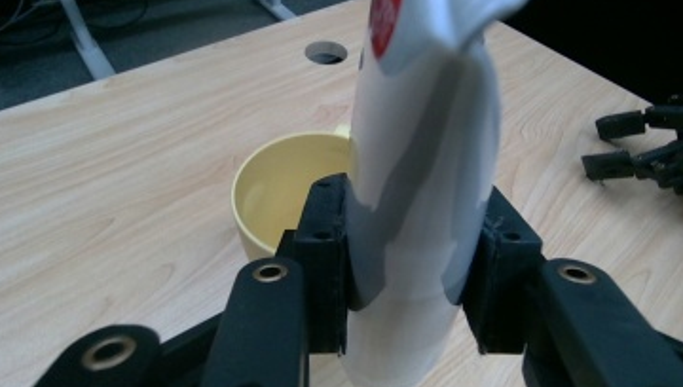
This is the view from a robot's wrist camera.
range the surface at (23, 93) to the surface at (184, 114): 131 centimetres
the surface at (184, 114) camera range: 39 centimetres
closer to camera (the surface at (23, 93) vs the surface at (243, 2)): the surface at (23, 93)
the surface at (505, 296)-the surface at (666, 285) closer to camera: the surface at (505, 296)
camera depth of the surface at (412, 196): 7 centimetres
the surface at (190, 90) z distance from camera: 42 centimetres
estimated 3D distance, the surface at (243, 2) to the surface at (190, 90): 159 centimetres
